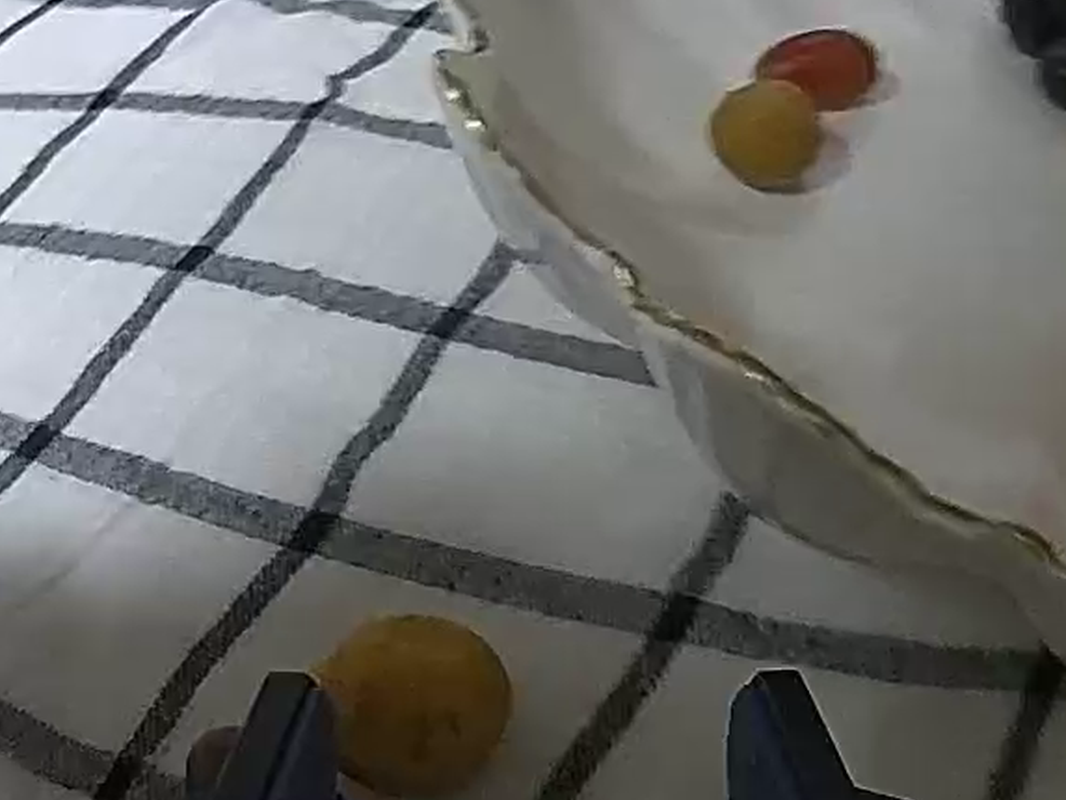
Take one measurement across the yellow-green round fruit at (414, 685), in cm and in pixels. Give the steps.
Actual size ~ 2.7 cm
Endpoints: (394, 614), (447, 797)
Apparent size = sqrt((447 - 394)**2 + (797 - 614)**2) = 191 px
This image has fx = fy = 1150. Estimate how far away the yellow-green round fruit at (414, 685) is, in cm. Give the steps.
Distance = focal length * actual size / apparent size = 1150 * 2.7 / 191 = 16.3 cm
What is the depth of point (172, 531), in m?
0.192
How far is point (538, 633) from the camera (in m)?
0.177
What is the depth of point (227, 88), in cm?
28.1
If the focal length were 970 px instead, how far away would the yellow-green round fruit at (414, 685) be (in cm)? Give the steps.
Distance = focal length * actual size / apparent size = 970 * 2.7 / 191 = 13.7 cm
